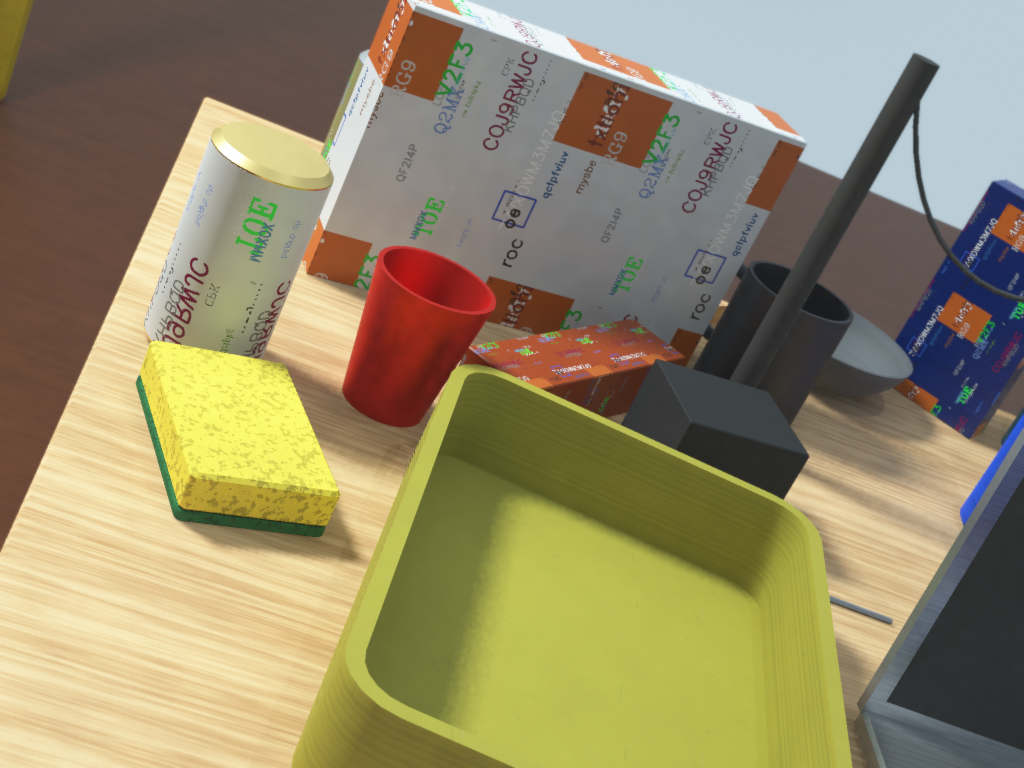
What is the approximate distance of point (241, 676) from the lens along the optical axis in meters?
0.62

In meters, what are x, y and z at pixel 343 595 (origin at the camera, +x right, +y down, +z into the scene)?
(-0.076, 0.096, 0.692)

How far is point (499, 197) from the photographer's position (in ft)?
3.19

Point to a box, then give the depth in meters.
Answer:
[971, 321], 1.207 meters

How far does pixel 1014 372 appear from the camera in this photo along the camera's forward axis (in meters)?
1.20

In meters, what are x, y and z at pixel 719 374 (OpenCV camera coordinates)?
(0.145, -0.007, 1.063)

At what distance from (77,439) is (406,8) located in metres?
0.34

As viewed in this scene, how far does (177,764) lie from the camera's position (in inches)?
22.08

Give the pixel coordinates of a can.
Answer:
(239, 241)

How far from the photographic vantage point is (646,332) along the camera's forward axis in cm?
101.7

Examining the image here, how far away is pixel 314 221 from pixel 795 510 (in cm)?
30.1

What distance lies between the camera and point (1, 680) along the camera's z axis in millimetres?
560

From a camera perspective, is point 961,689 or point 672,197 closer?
point 961,689

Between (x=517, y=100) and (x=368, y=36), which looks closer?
(x=517, y=100)

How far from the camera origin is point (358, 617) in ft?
1.91

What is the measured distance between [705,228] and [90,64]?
2.75 m

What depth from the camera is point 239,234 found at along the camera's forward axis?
2.515 feet

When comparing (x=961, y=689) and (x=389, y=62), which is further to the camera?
(x=389, y=62)

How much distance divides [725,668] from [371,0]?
4.49 m
